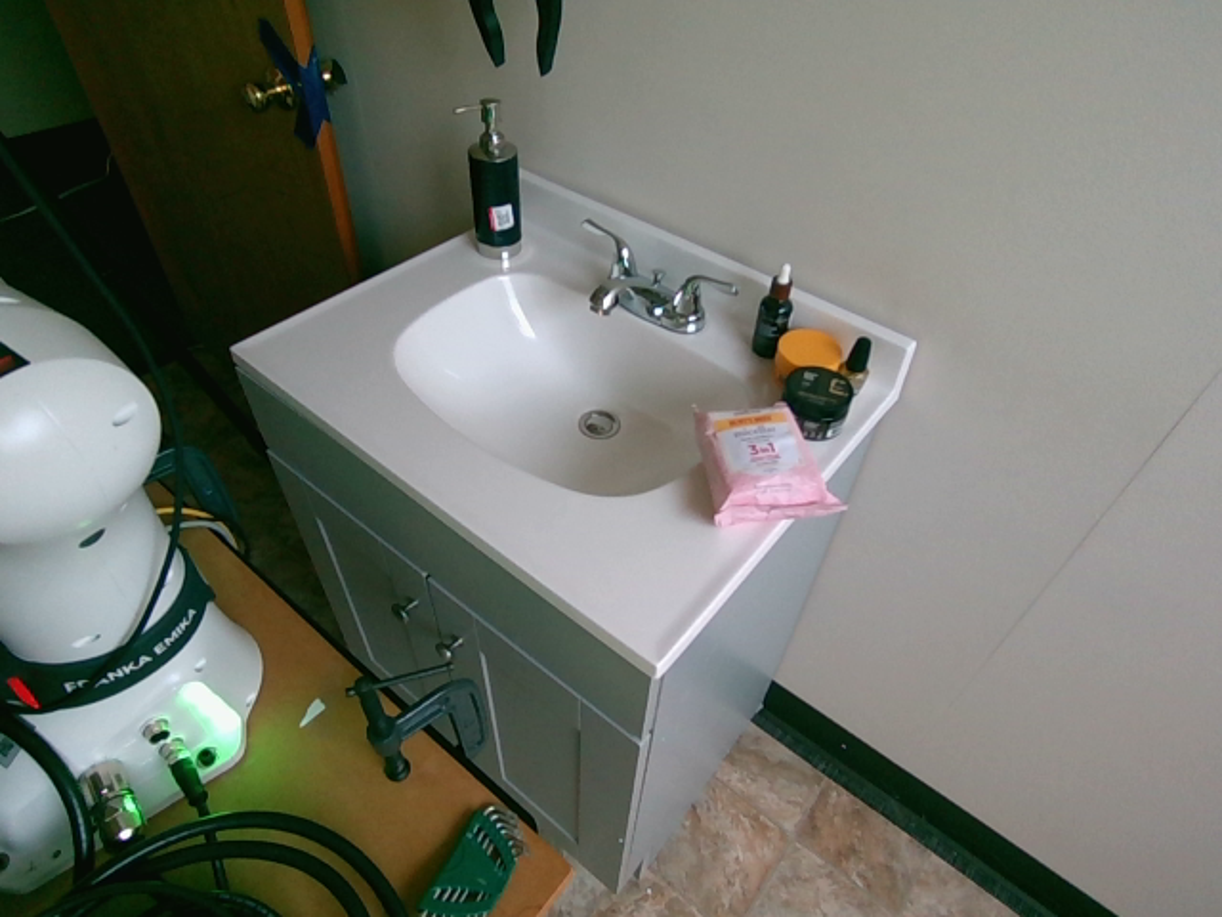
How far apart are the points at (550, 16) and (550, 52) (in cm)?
3.7
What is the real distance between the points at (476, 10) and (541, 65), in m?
0.090
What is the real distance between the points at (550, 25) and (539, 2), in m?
0.023
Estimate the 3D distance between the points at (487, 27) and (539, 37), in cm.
6.9
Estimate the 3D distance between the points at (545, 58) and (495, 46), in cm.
7.4
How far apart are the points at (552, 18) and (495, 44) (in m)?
0.090
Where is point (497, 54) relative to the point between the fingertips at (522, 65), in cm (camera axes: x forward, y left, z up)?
0.7, 2.8, 1.6
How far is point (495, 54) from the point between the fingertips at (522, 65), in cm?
3.4
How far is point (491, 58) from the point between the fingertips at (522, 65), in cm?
3.5
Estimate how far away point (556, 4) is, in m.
0.754
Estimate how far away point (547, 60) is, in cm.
78.7
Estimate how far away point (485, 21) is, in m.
0.796
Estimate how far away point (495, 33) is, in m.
0.813
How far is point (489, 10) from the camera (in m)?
0.793
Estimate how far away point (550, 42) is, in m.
0.778
